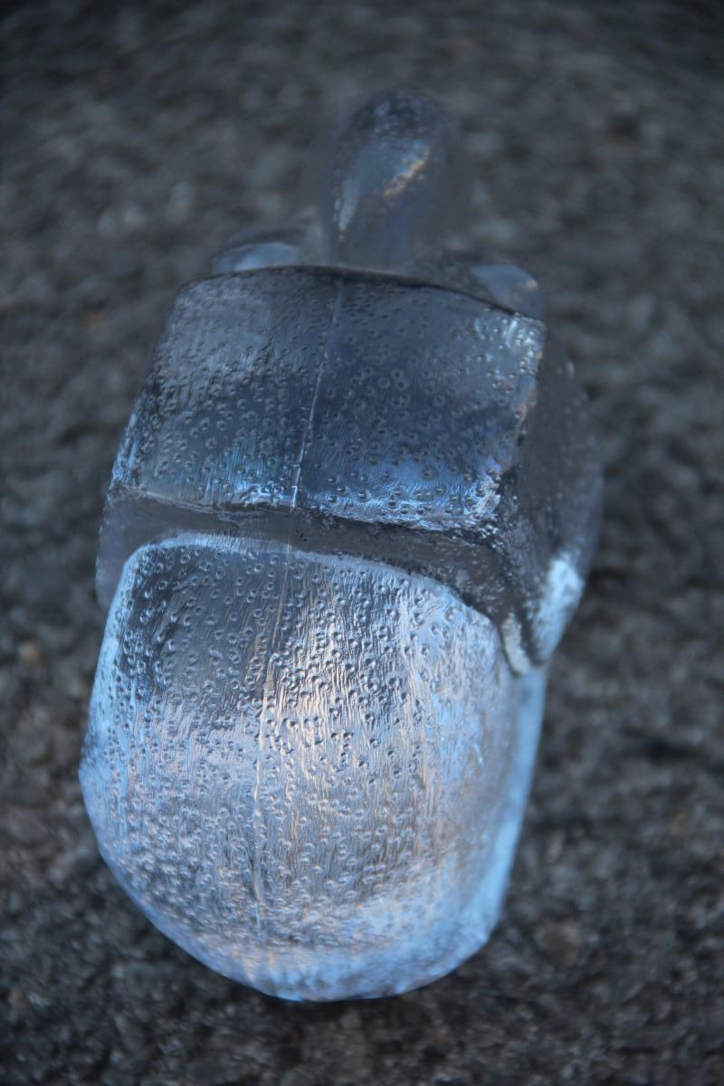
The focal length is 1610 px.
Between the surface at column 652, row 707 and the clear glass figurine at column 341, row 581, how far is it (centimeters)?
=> 5.5 cm
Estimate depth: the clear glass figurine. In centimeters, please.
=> 12.1 cm
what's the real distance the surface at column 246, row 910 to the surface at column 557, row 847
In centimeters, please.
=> 4.5 cm
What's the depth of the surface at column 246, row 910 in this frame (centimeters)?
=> 12.3 cm
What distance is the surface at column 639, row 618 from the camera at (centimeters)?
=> 16.7 cm
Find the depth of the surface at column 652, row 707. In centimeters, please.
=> 16.4 cm
